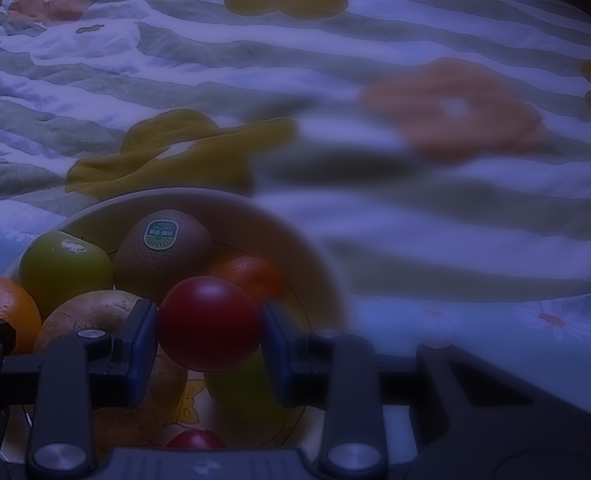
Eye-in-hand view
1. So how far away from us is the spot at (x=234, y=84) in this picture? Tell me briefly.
It's roughly 75.8 centimetres from the lens.
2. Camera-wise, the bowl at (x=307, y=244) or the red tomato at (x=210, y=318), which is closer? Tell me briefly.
The nearer one is the red tomato.
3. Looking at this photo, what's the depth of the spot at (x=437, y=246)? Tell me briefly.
The camera is 55.3 centimetres from the spot at (x=437, y=246).
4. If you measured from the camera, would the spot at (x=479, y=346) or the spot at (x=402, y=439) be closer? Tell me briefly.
The closer one is the spot at (x=402, y=439).
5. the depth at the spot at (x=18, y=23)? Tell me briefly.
Maybe 94.3 centimetres.
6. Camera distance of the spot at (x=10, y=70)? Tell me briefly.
Close to 82.1 centimetres.
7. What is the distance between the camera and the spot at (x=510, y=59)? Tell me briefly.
The spot at (x=510, y=59) sits about 81.1 centimetres away.
